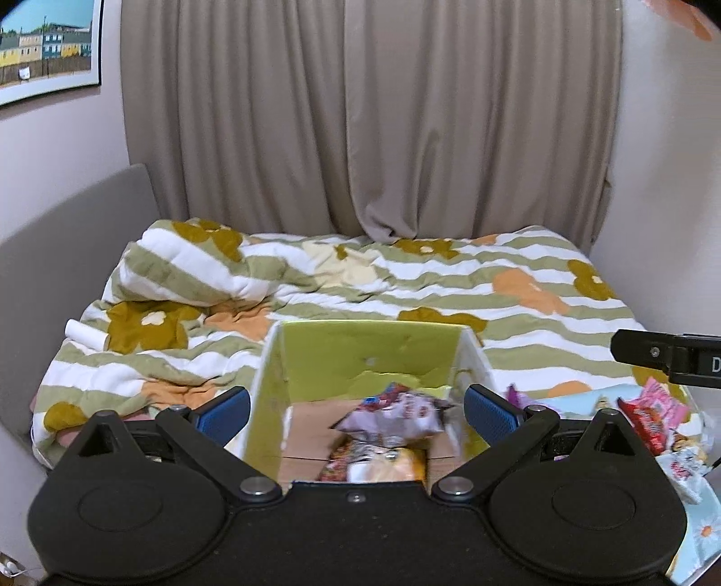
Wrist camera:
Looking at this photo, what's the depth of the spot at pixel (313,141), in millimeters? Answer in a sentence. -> The spot at pixel (313,141) lies at roughly 1192mm from the camera.
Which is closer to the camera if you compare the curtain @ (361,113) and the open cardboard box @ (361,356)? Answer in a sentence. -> Weighing the curtain @ (361,113) against the open cardboard box @ (361,356) for camera distance, the nearer is the open cardboard box.
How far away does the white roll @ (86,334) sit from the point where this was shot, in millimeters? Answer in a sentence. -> From the viewpoint of this photo, the white roll @ (86,334) is 654mm away.
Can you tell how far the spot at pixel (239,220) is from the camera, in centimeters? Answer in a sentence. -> Looking through the camera, the spot at pixel (239,220) is about 143.1cm away.
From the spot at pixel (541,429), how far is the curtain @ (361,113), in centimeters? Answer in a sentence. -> From the spot at pixel (541,429) to the curtain @ (361,113) it is 122.2cm.
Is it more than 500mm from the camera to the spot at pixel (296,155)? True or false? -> true
